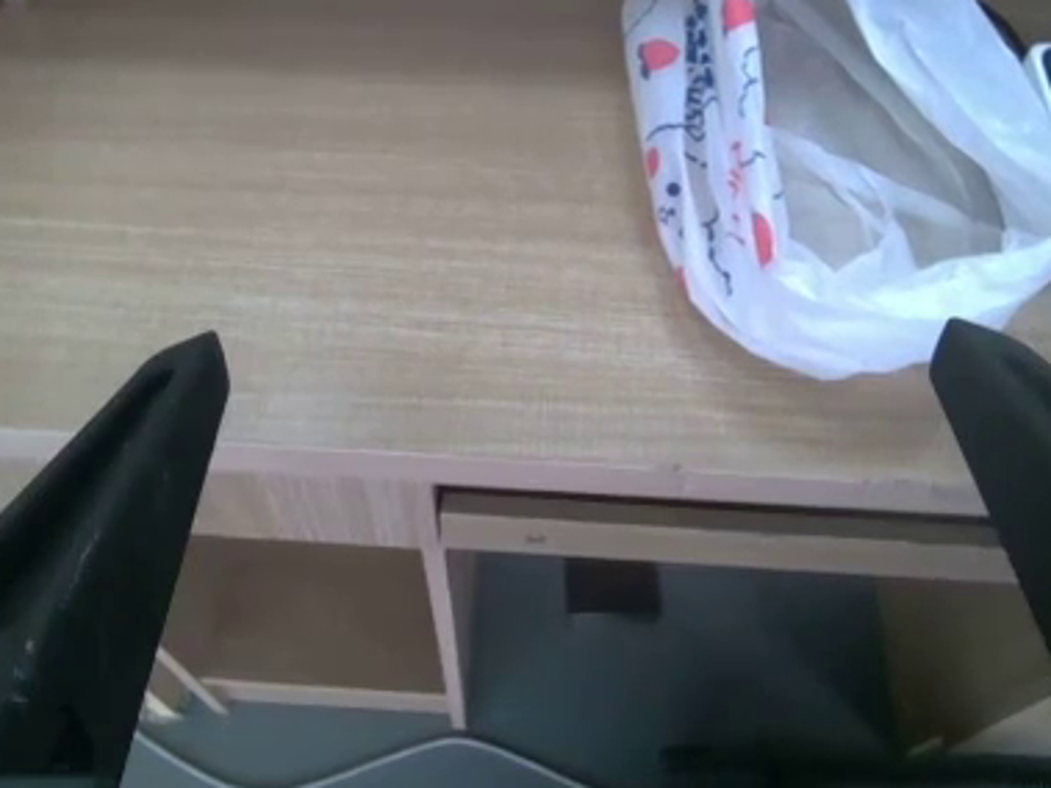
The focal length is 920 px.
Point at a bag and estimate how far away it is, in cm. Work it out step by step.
Position in the image: (874, 201)
Edge pixels: (657, 222), (994, 29)
Apparent size = sqrt((994 - 657)^2 + (222 - 29)^2) = 388 px
Actual size: about 20.0 cm
Depth = focal length * actual size / apparent size = 920 * 20.0 / 388 = 47.4 cm
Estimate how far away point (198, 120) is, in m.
0.517
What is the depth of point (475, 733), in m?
0.973
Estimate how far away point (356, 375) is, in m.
0.426
